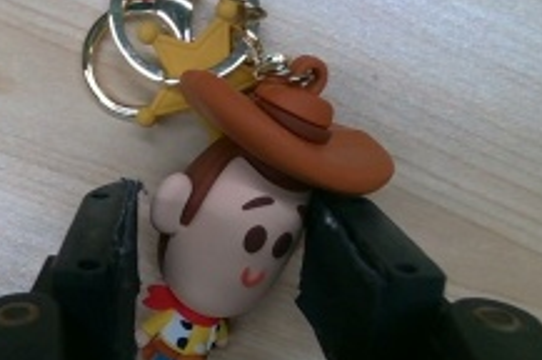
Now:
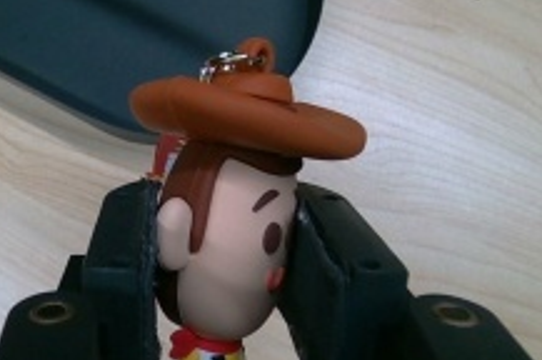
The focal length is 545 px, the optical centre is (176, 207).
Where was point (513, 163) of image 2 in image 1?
out of view
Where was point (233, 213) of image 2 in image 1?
moved
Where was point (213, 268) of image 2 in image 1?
moved
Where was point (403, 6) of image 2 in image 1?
out of view
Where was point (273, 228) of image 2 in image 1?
moved
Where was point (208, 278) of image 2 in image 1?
moved
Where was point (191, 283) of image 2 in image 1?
moved
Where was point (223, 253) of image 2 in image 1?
moved
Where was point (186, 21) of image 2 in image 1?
out of view
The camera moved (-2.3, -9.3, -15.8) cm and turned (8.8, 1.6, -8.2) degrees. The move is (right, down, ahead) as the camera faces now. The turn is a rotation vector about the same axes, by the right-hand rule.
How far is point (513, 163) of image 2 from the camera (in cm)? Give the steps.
In image 1: out of view, so can't triangulate
Depth by eye ≈ 28.4 cm
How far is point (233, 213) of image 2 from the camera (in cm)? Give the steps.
In image 1: it moved, so can't triangulate
Depth by eye ≈ 8.9 cm
